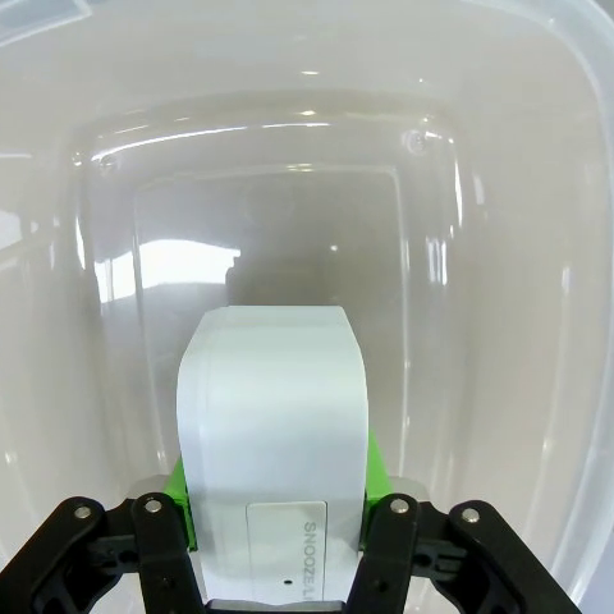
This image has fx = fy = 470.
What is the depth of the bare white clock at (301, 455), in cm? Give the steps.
Real size ≈ 4.3 cm
Edges: (182, 455), (366, 455)
Size in pixels = 366 - 182 = 184 px
Depth = focal length × real size / size in pixels = 470 × 4.3 / 184 = 11.0 cm
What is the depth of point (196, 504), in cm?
10.8
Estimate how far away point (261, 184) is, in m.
0.18
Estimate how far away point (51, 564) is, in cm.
8.0
